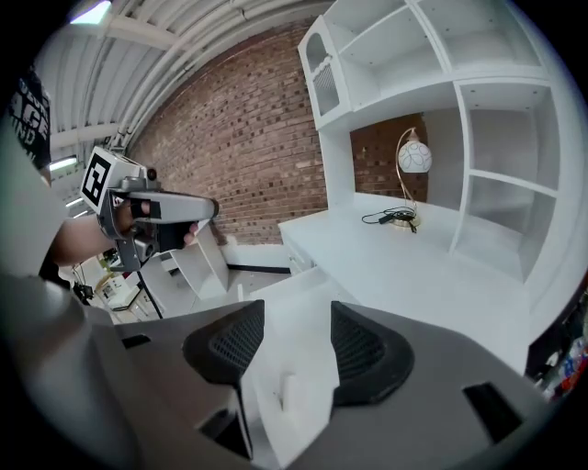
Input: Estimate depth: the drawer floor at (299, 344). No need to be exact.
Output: The drawer floor at (299, 344) sits about 1 foot away.
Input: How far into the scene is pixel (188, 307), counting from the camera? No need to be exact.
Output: Depth: 4 feet.
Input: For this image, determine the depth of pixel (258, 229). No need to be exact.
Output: Approximately 5 feet.
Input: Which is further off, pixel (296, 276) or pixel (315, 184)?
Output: Pixel (315, 184), it's more distant.
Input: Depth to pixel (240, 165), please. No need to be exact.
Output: Estimated at 4 feet.
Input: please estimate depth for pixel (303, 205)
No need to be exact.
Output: Its depth is about 4 feet.
